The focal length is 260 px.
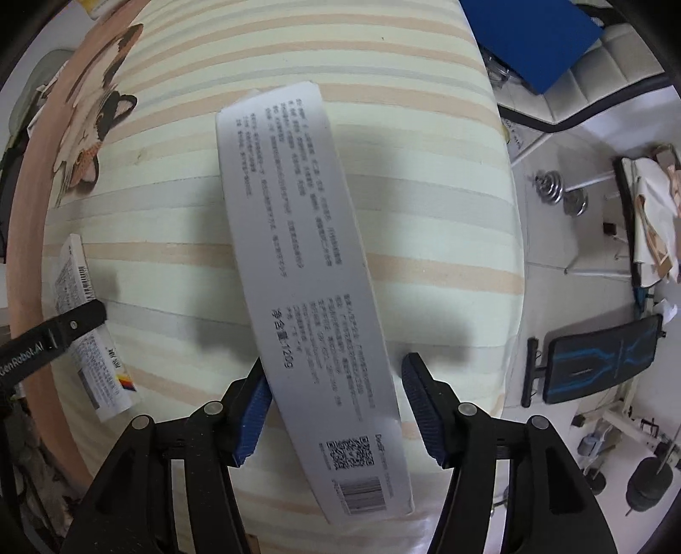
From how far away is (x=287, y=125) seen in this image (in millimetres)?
78

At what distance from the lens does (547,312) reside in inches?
32.88

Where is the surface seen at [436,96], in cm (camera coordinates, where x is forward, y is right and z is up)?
(11.0, 5.7, 10.8)

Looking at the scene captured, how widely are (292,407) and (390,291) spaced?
68 millimetres

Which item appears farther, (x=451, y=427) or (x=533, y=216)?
(x=533, y=216)

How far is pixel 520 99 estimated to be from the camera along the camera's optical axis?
375 millimetres

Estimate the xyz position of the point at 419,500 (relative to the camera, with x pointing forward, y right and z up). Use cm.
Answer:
(13.9, 6.1, -15.2)

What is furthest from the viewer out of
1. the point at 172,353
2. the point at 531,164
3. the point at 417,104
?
the point at 531,164

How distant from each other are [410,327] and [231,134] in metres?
0.114

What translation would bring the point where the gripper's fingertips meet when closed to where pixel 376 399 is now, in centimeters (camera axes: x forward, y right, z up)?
(-3.5, 1.5, -0.5)

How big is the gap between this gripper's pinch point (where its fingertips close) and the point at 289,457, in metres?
0.072

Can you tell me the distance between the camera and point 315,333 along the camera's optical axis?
0.094 m

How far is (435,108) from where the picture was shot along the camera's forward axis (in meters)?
0.111

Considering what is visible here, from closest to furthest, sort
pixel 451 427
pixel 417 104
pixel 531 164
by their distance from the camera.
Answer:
pixel 451 427 < pixel 417 104 < pixel 531 164

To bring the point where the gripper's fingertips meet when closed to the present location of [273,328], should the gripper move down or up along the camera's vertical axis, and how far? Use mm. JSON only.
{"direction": "up", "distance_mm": 23}

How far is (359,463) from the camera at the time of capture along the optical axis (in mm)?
93

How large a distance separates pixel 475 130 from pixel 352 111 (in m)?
0.068

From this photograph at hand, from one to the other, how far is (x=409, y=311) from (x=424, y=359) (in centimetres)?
2.6

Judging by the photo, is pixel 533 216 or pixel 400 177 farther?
pixel 533 216

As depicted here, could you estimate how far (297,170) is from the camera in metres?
0.085

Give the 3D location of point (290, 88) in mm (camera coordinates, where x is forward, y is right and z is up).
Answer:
(75, -16, 73)

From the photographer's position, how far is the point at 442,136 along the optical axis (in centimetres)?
11.2

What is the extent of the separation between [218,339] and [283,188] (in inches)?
3.49

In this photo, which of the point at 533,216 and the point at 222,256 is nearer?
the point at 222,256

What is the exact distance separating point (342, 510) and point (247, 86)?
0.791 feet

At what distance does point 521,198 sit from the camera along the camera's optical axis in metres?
0.803

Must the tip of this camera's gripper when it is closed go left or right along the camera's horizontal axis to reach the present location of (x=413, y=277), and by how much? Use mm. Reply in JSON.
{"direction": "right", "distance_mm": 36}
